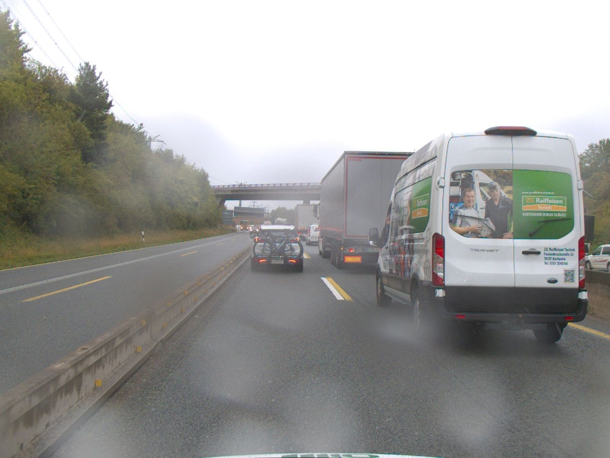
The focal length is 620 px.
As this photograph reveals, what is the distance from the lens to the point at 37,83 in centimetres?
4247

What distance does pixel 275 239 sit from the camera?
20.0 meters

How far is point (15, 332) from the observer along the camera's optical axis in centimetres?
855

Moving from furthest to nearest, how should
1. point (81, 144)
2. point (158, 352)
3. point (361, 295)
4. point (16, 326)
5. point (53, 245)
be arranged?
1. point (81, 144)
2. point (53, 245)
3. point (361, 295)
4. point (16, 326)
5. point (158, 352)

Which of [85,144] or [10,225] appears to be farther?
[85,144]

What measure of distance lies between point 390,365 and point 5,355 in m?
4.48

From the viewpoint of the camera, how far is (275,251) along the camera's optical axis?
1993cm

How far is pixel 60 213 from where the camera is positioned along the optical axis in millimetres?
33933

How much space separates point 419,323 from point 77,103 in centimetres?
4945

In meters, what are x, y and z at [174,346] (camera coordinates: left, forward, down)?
(1.67, 7.85, 1.43)

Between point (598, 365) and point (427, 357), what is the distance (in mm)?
1957

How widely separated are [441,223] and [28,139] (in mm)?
31835

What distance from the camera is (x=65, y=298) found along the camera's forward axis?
1263 centimetres

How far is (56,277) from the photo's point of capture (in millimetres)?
17310

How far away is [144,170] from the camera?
235 ft

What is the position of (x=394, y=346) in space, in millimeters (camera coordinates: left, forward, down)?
(-1170, 8033, 1454)

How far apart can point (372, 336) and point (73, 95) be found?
48534mm

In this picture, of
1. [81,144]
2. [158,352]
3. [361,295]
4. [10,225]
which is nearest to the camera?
[158,352]

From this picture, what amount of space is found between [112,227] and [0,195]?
1699 centimetres

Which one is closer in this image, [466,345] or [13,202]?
[466,345]

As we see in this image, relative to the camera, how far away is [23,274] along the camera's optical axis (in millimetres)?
18152

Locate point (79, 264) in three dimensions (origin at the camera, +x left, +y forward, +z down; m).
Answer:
(8.40, 22.86, 1.27)

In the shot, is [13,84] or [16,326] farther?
[13,84]
